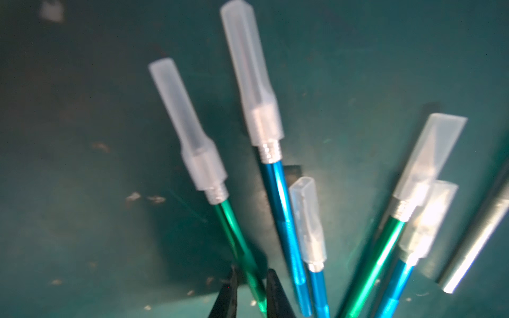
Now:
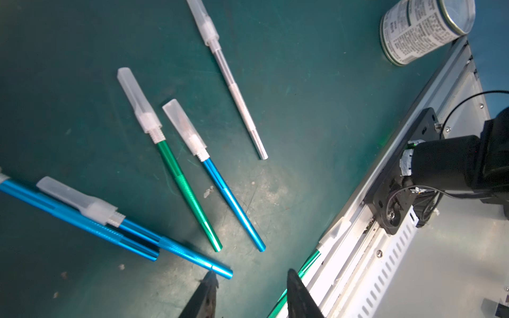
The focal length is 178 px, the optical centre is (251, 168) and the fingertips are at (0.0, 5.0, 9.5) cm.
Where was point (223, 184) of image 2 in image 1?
[397, 299]
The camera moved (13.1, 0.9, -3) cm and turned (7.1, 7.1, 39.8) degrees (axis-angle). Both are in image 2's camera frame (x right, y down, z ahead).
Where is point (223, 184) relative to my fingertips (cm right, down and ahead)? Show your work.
Same point in image 1: (397, 299)
Lens distortion: small
With the camera's turn undone = (397, 299) rotated by (-7.1, -7.1, -39.8) degrees = (423, 201)
Shift in x = 423 - 223 = 200 px
Pixels from centre = 423 - 251 = 172 px
Depth = (focal length · move right - pixels from centre · move ahead) / shift = (178 · 13.1 - 172 · (-3)) / 200 = (2331.8 - (-516)) / 200 = 2847.8 / 200 = 14.2 cm
Right of the camera = (x - centre x) · depth / focal length = (223 - 251) · 14.2 / 178 = -2.2 cm
Down from the camera = (y - centre y) · depth / focal length = (184 - 168) · 14.2 / 178 = 1.3 cm
Offset = (right, down, depth) - fingertips = (-2.2, 1.3, 14.2) - (0.0, 5.0, 9.5) = (-2.2, -3.7, 4.7) cm
Between the fingers? no
